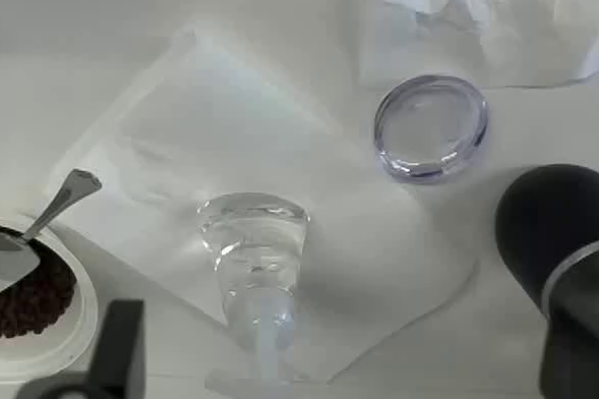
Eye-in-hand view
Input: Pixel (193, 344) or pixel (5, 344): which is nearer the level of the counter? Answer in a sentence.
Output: It's pixel (193, 344).
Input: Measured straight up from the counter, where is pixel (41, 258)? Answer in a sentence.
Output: It's 18 millimetres up.
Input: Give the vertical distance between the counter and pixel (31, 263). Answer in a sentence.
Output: It's 19 millimetres up.
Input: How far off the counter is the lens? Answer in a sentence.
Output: The camera is at 466 millimetres.
